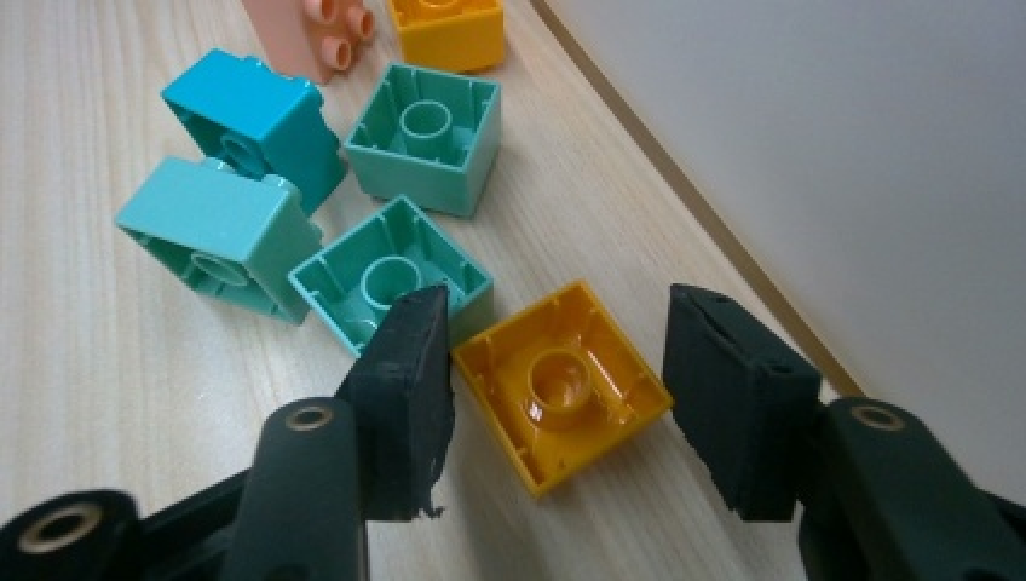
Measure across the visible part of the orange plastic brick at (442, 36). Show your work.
Real size: about 3.1 cm
Opposite edges: (398, 36), (502, 36)
Apparent size = 502 - 398 = 104 px
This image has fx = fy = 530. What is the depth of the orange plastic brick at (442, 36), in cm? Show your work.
Distance = focal length * real size / apparent size = 530 * 3.1 / 104 = 15.8 cm
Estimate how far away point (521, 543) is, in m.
0.108
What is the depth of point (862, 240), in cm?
9.7
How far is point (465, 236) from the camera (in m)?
0.143
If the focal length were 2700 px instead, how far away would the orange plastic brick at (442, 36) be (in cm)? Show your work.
Distance = focal length * real size / apparent size = 2700 * 3.1 / 104 = 80.5 cm
